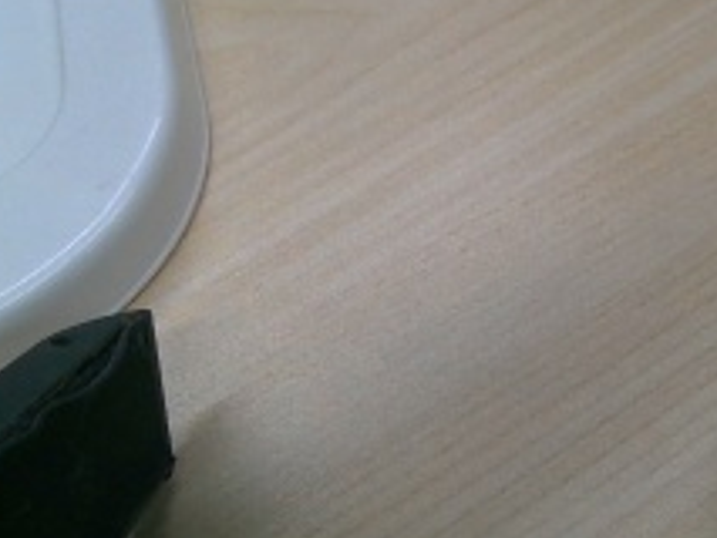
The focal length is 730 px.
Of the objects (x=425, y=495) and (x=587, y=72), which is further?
(x=587, y=72)

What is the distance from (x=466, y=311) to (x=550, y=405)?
0.019m

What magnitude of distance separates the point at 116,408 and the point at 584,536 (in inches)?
2.32

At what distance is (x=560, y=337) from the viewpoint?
0.104 meters

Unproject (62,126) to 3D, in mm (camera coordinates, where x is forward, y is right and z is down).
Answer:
(116, -43, -21)

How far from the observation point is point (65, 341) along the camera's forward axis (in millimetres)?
79

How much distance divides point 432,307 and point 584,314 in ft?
0.074

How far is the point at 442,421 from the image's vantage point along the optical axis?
0.328 ft

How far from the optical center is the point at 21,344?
4.12 inches

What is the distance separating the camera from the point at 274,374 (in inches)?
4.19

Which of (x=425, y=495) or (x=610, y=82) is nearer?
(x=425, y=495)

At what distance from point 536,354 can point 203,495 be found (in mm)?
50

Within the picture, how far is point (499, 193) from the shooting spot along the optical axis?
0.384 feet

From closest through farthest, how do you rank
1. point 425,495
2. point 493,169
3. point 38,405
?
1. point 38,405
2. point 425,495
3. point 493,169

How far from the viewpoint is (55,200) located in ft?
0.356

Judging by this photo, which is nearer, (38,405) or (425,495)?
(38,405)

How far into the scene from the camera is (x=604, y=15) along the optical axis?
0.437 ft

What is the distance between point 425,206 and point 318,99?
2.9cm

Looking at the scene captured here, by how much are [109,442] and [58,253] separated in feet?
0.124

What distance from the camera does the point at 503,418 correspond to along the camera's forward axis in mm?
99

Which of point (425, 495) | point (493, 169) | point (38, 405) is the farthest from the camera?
point (493, 169)

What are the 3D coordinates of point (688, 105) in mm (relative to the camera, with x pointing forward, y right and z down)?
(121, 57, -28)

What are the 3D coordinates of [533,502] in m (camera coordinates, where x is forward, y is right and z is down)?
(0.093, 0.023, 0.031)
